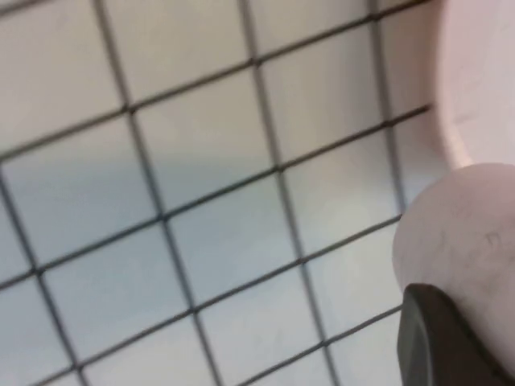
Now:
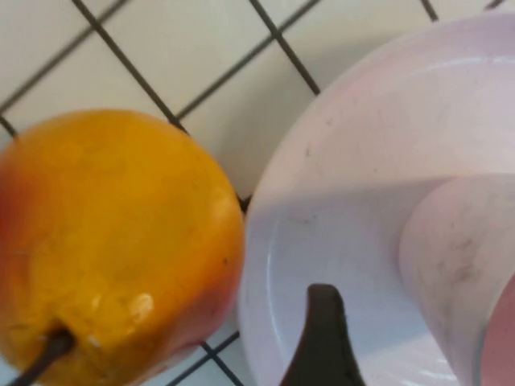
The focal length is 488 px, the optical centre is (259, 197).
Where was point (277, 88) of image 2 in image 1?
out of view
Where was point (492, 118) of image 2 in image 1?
out of view
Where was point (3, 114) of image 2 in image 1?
out of view
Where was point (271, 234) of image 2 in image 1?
out of view
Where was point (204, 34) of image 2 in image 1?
out of view
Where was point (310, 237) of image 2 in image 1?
out of view
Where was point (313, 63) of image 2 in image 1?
out of view
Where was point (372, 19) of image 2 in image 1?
out of view
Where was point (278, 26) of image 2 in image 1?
out of view
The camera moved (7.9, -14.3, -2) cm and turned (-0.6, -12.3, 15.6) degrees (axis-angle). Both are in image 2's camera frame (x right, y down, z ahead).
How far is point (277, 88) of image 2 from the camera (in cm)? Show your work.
Same point in image 1: out of view, so can't triangulate
Depth ≈ 18.8 cm
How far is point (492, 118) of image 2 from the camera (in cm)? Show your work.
Same point in image 1: out of view, so can't triangulate
Depth ≈ 18.9 cm
